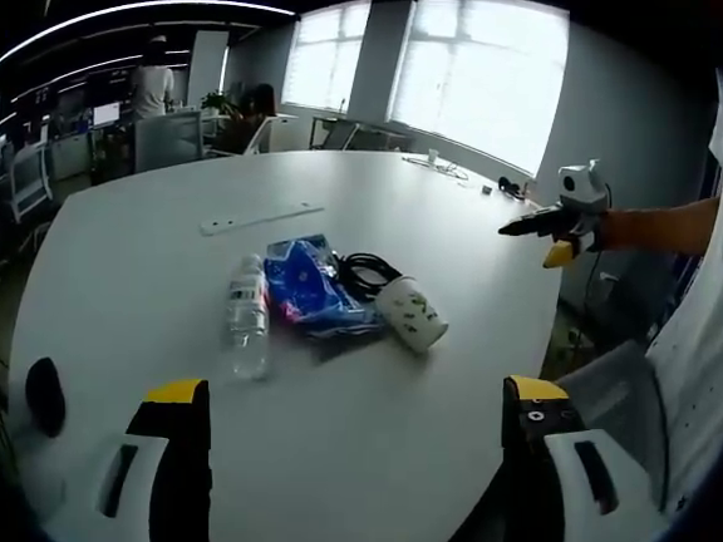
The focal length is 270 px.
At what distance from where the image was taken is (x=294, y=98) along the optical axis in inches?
144.45

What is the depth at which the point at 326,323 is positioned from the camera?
0.299 m

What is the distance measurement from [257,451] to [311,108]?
4.200m

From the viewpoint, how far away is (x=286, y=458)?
18.8 centimetres

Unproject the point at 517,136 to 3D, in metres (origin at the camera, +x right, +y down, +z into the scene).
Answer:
(1.422, -1.209, 1.861)

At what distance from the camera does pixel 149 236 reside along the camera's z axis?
1.303ft

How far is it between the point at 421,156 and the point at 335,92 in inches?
89.79

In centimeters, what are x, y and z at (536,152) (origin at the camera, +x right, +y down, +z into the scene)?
(156.0, -103.9, 179.6)

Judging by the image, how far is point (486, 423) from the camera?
248 mm

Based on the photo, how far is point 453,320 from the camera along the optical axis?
0.391m

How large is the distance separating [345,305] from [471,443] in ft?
0.773

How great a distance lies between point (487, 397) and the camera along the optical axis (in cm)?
28.1

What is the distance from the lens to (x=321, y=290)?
329 millimetres

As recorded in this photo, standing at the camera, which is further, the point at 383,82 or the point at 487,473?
the point at 383,82

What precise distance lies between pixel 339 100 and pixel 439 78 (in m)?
1.554

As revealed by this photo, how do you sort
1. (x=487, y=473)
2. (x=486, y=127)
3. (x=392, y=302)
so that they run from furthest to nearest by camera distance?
(x=486, y=127)
(x=392, y=302)
(x=487, y=473)

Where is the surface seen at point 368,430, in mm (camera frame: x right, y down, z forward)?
(8, 159, 229)

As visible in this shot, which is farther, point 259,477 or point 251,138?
point 251,138

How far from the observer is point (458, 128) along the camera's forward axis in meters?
2.232

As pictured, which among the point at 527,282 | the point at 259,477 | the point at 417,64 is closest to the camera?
the point at 259,477

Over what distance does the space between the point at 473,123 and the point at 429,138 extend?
1.654 feet

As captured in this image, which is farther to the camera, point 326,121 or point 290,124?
point 290,124

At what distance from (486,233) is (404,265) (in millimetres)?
401
